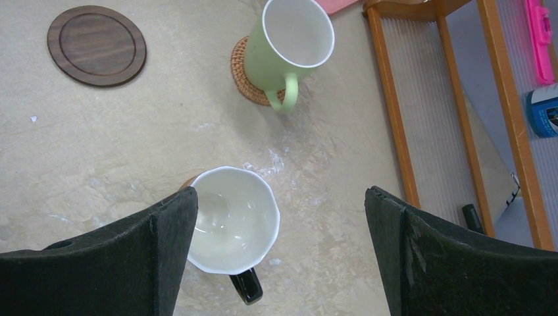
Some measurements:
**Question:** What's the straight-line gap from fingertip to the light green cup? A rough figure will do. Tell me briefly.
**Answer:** About 0.24 meters.

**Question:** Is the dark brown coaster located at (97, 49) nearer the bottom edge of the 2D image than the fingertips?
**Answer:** No.

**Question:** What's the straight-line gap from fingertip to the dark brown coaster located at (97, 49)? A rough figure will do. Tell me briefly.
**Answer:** About 0.28 meters.

